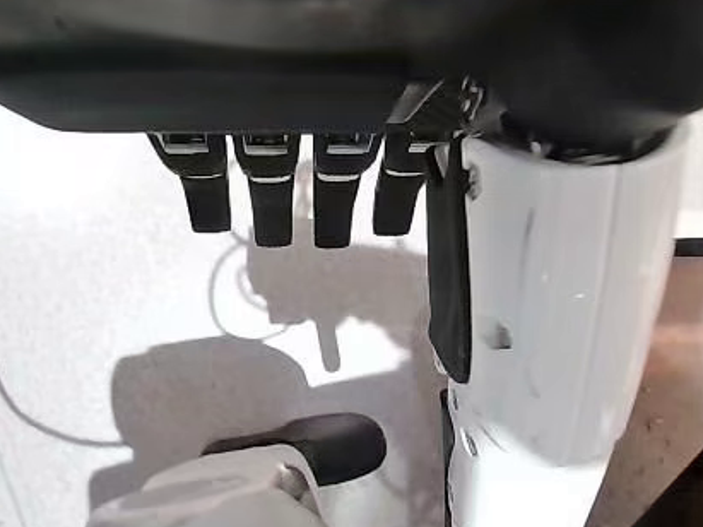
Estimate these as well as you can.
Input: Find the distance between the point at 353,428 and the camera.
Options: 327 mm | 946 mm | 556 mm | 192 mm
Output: 556 mm
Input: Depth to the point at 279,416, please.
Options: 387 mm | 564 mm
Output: 564 mm
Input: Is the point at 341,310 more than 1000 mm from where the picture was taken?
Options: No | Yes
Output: No
